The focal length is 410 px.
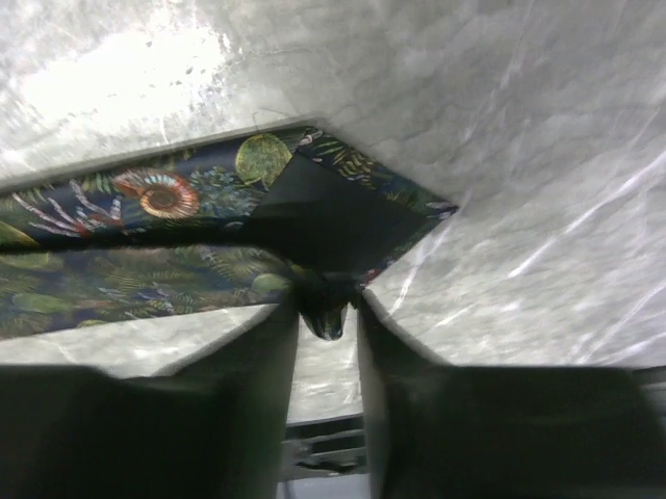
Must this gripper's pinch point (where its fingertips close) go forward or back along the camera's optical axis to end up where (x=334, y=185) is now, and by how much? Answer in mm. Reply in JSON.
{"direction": "back", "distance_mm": 27}

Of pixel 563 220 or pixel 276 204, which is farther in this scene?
pixel 563 220

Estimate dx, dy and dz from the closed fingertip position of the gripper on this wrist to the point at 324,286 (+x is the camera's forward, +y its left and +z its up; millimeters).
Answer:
(4, 1, 4)

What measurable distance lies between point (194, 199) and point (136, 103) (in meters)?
0.030

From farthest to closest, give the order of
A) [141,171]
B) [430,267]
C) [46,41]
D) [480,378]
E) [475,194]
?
[430,267] → [475,194] → [141,171] → [46,41] → [480,378]

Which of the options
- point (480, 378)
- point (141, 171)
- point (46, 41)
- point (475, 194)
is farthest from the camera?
point (475, 194)

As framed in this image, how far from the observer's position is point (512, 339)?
0.721 feet

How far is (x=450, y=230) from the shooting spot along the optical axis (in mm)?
149

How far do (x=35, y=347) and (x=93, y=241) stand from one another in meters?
0.099

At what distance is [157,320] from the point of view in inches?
7.08

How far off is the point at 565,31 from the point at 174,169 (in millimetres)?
106

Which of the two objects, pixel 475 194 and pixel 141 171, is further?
pixel 475 194

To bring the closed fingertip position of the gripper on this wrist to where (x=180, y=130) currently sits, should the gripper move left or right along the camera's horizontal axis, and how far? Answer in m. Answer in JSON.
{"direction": "left", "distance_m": 0.038}

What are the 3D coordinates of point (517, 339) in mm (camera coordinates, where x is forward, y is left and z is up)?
(220, -96, -50)

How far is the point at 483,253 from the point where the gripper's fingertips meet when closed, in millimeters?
65

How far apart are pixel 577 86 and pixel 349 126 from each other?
6.2cm

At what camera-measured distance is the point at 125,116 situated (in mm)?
106

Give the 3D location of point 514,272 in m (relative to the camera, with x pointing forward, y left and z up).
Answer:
(0.172, -0.073, -0.011)

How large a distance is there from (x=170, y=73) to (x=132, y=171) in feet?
0.099

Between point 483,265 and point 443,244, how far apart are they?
0.024 m

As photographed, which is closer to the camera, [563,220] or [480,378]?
[480,378]

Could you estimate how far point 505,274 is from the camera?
0.568 feet

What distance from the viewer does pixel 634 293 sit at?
19.3 cm

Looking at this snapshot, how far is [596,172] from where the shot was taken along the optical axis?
0.436 feet

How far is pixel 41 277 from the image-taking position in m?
0.139

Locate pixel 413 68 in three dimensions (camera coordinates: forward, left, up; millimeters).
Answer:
(102, -18, 45)

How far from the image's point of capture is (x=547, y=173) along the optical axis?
0.132 meters
